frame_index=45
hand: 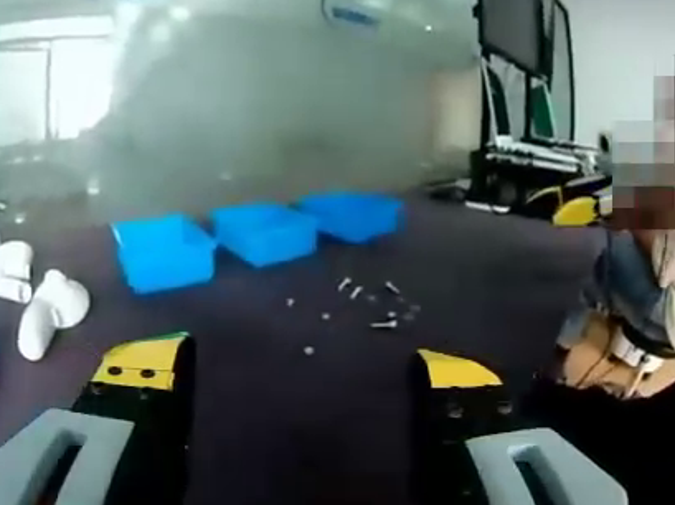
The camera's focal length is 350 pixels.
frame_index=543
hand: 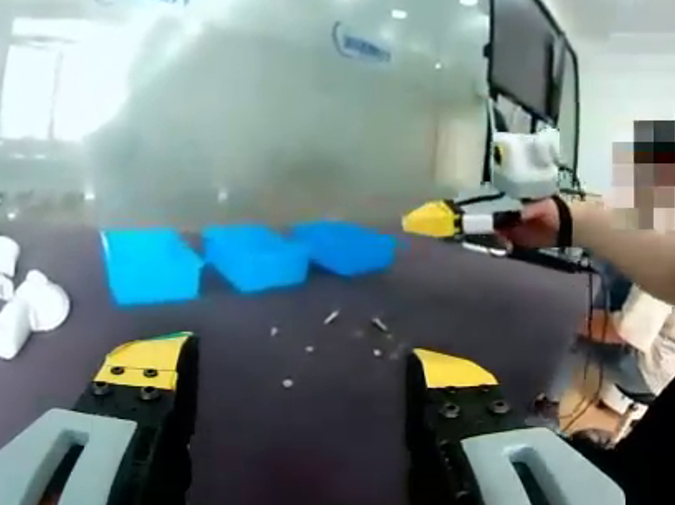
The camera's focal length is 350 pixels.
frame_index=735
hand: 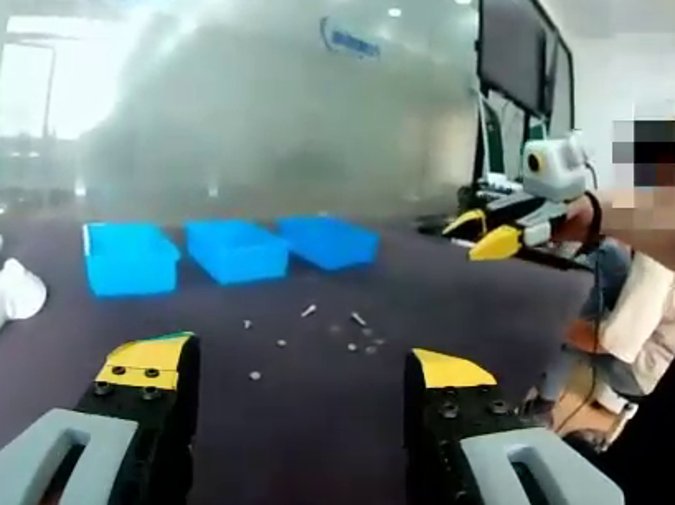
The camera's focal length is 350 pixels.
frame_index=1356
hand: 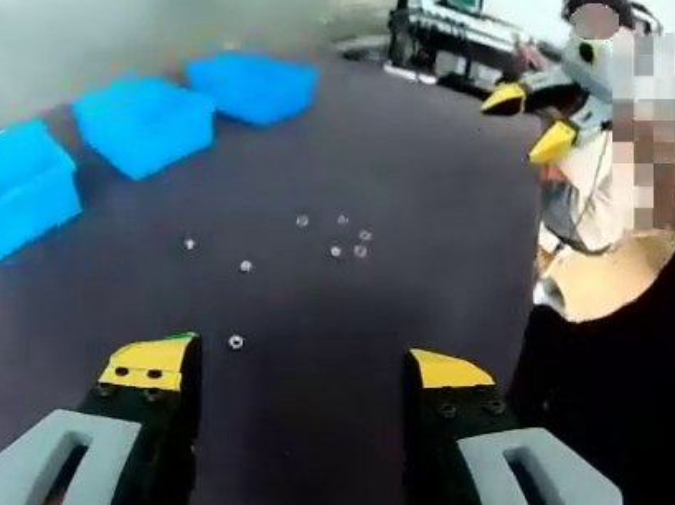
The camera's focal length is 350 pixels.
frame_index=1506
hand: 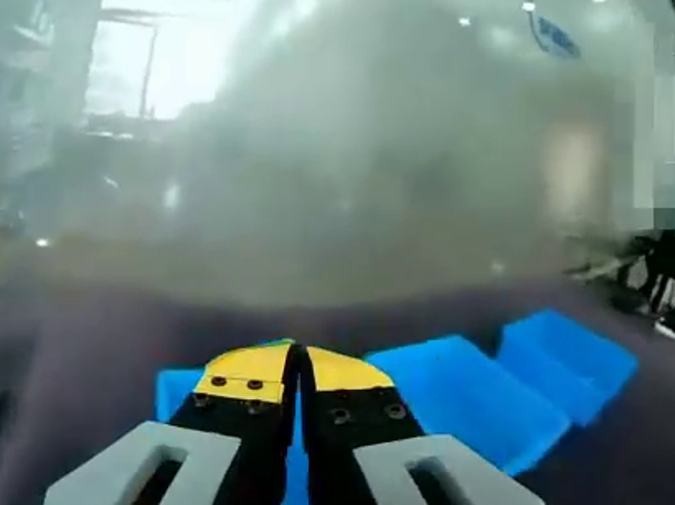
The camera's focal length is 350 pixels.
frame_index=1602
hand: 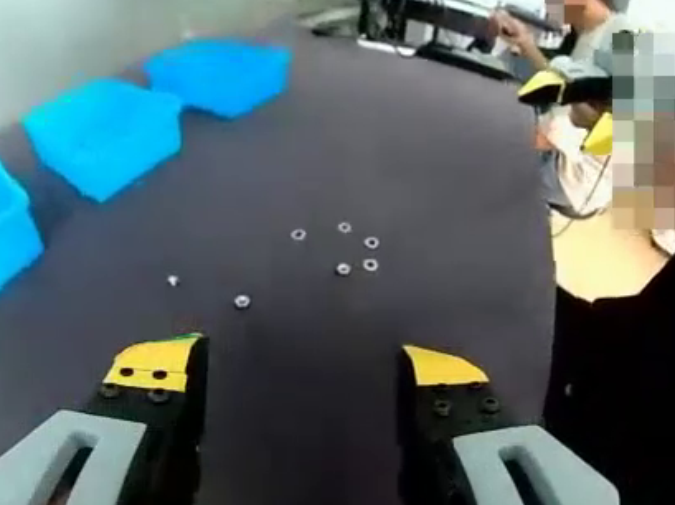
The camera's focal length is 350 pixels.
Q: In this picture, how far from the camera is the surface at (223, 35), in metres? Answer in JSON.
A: {"estimate_m": 0.616}
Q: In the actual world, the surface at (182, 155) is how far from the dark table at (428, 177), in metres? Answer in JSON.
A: {"estimate_m": 0.237}
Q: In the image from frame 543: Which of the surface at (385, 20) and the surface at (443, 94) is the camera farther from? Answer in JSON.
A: {"estimate": "surface at (443, 94)"}
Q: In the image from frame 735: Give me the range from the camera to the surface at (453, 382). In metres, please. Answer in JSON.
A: {"estimate_m": 0.089}
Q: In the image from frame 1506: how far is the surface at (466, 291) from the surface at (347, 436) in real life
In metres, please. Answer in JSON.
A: {"estimate_m": 0.578}
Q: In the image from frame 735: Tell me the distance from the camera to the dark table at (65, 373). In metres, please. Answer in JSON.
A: {"estimate_m": 0.207}
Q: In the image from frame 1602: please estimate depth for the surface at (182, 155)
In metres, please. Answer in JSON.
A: {"estimate_m": 0.303}
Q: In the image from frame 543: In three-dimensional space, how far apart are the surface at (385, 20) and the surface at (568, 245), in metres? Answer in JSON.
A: {"estimate_m": 0.918}
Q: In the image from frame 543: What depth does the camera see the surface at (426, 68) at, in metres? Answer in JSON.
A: {"estimate_m": 1.107}
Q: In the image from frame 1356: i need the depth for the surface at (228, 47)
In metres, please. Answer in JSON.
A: {"estimate_m": 0.697}
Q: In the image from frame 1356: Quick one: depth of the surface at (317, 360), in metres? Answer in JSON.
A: {"estimate_m": 0.204}
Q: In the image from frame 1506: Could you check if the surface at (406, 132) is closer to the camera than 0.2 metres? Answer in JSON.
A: {"estimate": false}
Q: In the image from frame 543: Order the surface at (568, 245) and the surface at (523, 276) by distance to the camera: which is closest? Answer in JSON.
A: {"estimate": "surface at (568, 245)"}
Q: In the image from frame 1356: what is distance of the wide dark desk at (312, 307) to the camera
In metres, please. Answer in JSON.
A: {"estimate_m": 0.231}
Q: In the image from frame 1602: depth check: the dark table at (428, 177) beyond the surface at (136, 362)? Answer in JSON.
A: {"estimate": true}
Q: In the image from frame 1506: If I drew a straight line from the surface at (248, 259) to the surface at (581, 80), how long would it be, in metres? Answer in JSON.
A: {"estimate_m": 0.823}
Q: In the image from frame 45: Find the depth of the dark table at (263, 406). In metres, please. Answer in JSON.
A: {"estimate_m": 0.239}
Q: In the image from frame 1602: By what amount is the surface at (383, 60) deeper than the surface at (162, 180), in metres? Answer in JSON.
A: {"estimate_m": 0.292}
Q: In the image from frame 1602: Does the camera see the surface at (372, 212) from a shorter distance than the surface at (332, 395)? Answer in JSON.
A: {"estimate": false}
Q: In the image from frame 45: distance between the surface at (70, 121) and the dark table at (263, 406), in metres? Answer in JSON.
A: {"estimate_m": 0.639}
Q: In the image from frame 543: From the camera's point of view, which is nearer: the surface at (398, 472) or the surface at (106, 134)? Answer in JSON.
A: {"estimate": "surface at (398, 472)"}
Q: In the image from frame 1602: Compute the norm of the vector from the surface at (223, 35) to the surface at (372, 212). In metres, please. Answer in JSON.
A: {"estimate_m": 0.606}
